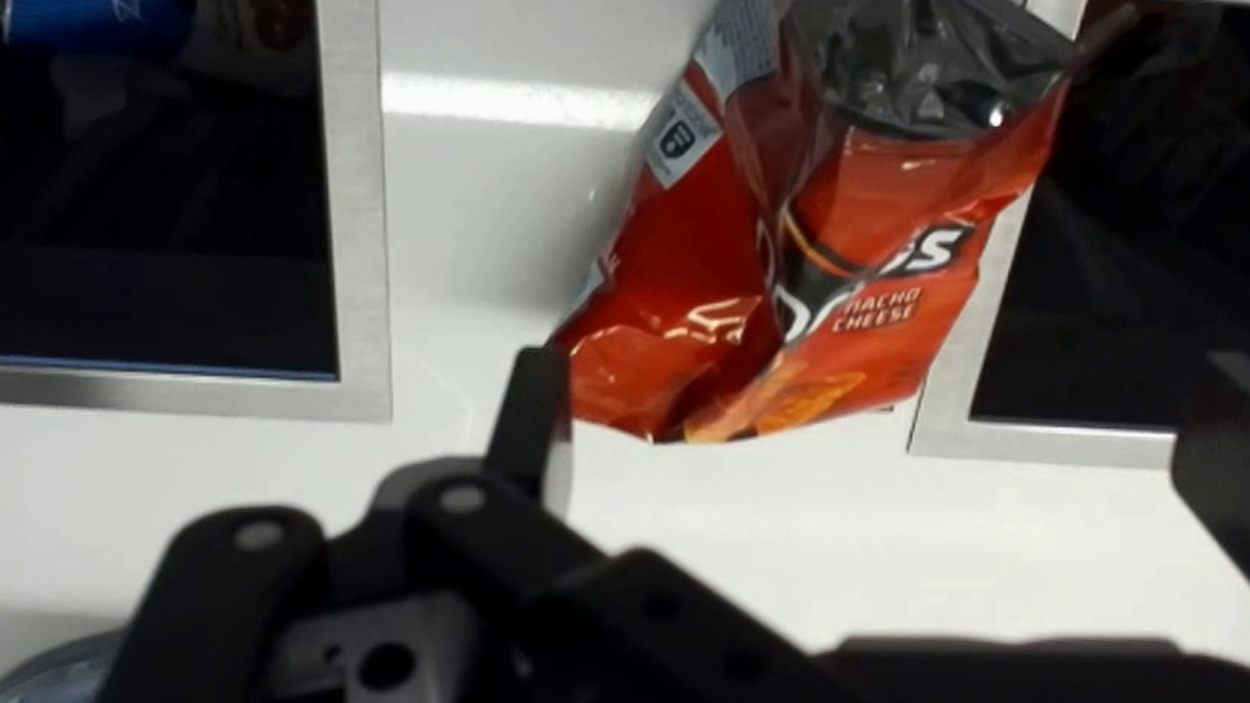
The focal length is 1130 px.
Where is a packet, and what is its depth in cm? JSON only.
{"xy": [853, 121], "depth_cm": 23.9}
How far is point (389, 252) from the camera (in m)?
0.36
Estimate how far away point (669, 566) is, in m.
0.10
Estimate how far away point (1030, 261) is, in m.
0.37
